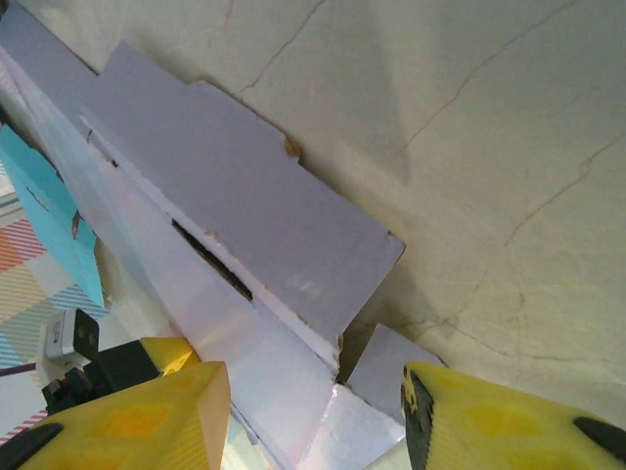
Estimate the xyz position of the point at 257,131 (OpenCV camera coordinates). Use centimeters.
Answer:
(-1.5, -3.1, 11.4)

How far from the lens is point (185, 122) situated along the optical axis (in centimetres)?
12.6

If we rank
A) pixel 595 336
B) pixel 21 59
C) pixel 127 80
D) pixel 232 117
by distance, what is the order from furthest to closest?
pixel 21 59 → pixel 127 80 → pixel 232 117 → pixel 595 336

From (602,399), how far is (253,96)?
11.1 cm

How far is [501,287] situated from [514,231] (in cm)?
1.5

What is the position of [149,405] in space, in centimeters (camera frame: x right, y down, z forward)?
(-3.0, 3.1, 7.1)

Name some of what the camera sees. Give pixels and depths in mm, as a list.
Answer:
- box (245, 225): 113 mm

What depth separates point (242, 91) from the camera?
114mm

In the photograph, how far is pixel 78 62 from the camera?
197 millimetres

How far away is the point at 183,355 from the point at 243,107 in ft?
0.812

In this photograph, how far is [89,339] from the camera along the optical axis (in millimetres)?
341

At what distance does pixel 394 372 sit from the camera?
114 mm

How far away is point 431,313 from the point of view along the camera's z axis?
10.2cm

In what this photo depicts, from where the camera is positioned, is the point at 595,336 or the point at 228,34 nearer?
the point at 595,336

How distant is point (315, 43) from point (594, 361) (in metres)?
0.088

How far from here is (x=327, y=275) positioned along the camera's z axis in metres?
0.102

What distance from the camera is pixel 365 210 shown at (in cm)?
10.1

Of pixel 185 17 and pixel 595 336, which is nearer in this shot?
pixel 595 336
